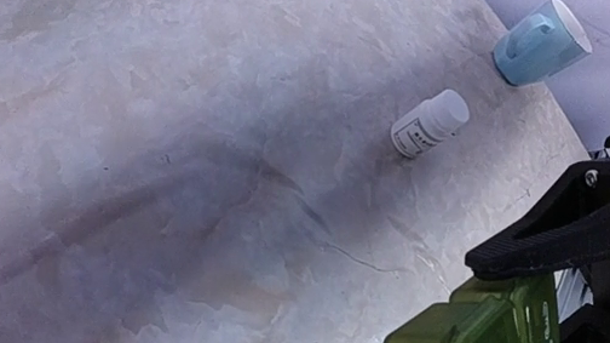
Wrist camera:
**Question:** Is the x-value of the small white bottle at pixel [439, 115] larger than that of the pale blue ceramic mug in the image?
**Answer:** no

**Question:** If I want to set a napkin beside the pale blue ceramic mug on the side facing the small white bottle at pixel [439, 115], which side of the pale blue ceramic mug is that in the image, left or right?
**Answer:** left

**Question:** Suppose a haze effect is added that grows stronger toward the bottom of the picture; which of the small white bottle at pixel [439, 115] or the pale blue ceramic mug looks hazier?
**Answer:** the small white bottle

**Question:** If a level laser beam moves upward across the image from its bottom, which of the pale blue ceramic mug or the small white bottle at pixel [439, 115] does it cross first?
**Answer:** the small white bottle

